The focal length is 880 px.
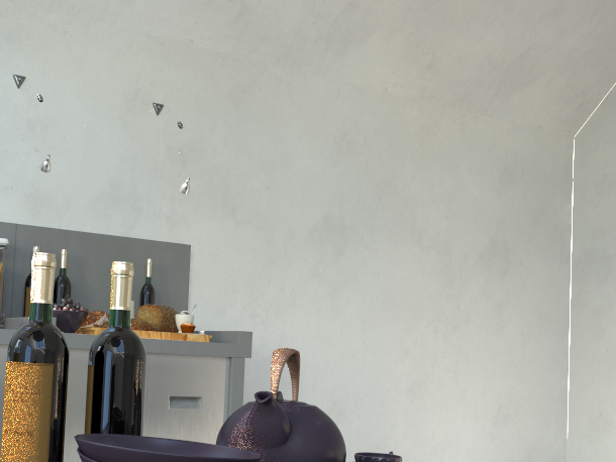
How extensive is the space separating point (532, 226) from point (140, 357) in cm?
400

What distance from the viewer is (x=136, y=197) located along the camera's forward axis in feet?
12.2

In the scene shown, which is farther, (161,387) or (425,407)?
(425,407)

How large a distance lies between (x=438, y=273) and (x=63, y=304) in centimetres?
223

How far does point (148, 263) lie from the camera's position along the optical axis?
3.62m

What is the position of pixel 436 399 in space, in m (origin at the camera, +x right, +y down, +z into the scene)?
(0.64, 0.86, 4.52)

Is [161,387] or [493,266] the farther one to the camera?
[493,266]

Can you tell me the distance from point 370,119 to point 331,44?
1.45 feet

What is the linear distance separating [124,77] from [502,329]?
241 centimetres

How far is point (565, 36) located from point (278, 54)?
1.56m

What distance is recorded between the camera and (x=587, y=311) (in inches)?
199

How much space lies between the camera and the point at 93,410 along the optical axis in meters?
1.29

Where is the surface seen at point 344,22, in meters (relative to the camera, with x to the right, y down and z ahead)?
(0.17, -0.95, 4.16)

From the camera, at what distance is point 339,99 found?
436 cm

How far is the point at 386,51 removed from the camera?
4.36 m

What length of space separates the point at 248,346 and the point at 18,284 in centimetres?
94

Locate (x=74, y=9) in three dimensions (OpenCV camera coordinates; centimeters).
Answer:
(-95, -90, 362)

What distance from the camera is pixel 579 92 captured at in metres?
5.04

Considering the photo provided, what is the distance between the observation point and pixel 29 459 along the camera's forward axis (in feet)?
3.92

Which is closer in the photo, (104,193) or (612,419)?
(104,193)

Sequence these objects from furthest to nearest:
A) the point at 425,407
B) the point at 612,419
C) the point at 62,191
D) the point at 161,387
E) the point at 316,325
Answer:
the point at 612,419 > the point at 425,407 > the point at 316,325 > the point at 62,191 > the point at 161,387

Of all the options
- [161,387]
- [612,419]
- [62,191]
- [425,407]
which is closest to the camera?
[161,387]

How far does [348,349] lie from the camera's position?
13.9 feet
